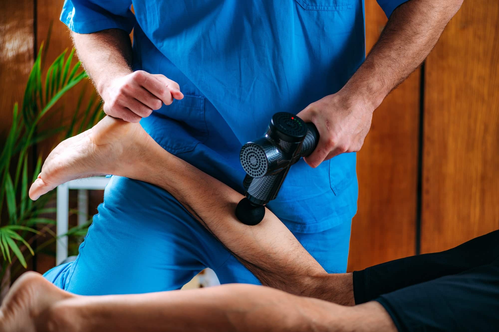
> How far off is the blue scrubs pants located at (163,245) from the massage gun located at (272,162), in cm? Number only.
34.0
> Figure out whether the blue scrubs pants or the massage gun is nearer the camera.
massage gun
